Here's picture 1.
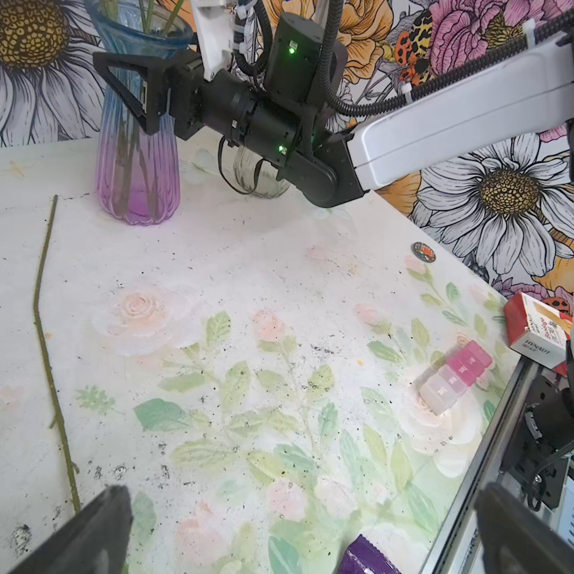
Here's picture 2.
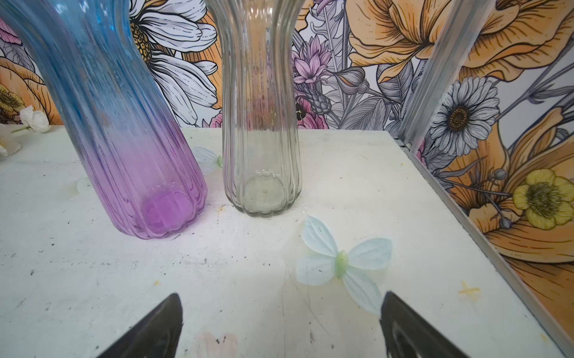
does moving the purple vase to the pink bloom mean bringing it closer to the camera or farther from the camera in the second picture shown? Farther
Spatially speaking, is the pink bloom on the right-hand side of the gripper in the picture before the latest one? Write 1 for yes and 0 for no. 0
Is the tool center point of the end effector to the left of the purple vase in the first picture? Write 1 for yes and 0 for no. 0
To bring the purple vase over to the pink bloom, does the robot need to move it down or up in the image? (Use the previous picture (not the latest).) Down
